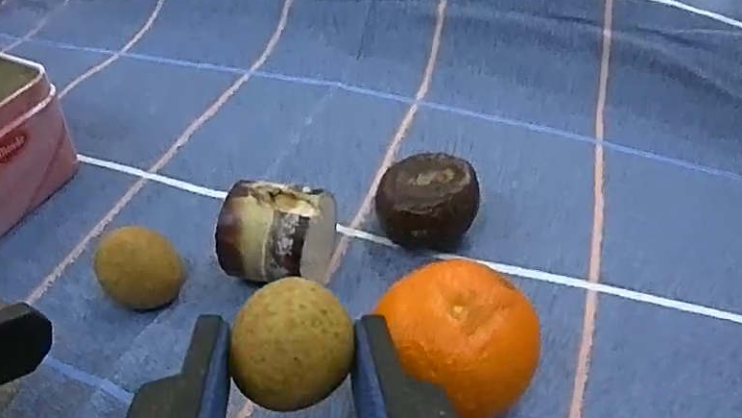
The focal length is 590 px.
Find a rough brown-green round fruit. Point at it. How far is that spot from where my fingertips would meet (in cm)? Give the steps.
Where the fingertips would meet: pixel (290, 343), depth ~ 12.9 cm
Rough brown-green round fruit: pixel (291, 336), depth ~ 11.0 cm
Forward = object depth - fingertip depth = 11.0 - 12.9 = -1.9 cm
Right of the fingertips ~ 0.0 cm
Down from the fingertips ~ -0.7 cm
Total distance = sqrt(forward**2 + right**2 + down**2) = sqrt((-1.9)**2 + 0.0**2 + (-0.7)**2) = 2.0 cm
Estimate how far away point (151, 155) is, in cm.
25.5
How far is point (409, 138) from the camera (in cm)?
25.3
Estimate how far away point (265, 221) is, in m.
0.177
